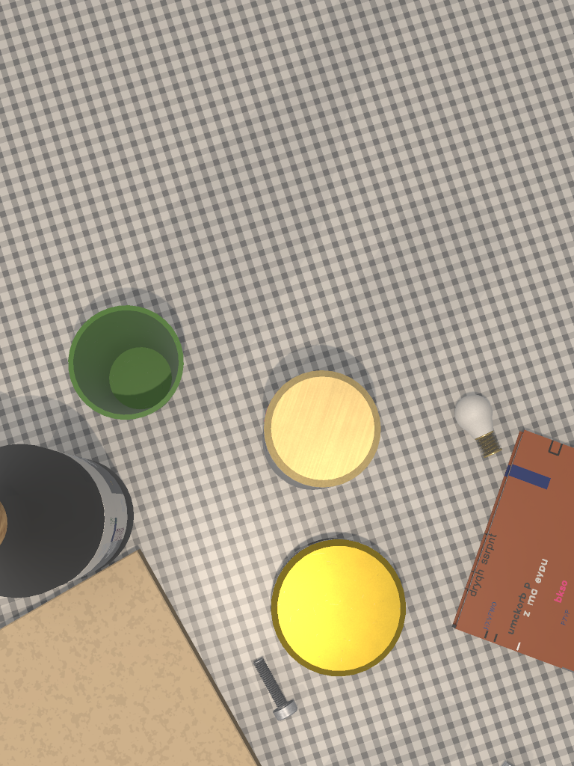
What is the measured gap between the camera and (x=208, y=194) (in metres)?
0.79

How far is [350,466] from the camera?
0.65 m

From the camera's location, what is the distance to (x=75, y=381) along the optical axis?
680 mm

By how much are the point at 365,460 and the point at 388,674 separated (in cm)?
18.3

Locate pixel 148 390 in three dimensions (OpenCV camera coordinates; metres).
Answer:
(-0.092, 0.005, 0.769)

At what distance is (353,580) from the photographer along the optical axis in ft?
2.39

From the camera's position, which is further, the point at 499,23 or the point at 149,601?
the point at 499,23

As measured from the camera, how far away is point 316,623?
2.381 ft

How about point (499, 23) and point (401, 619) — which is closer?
point (401, 619)

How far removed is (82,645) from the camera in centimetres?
73.1

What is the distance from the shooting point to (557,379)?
78.1cm

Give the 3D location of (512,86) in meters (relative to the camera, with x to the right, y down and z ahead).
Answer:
(0.155, -0.204, 0.801)

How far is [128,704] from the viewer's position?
2.389 ft

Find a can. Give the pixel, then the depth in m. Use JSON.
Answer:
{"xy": [321, 430], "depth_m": 0.651}

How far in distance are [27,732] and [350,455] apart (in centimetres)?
27.5

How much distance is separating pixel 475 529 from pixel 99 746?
27.8 centimetres

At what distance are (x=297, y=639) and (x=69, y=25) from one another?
17.31 inches
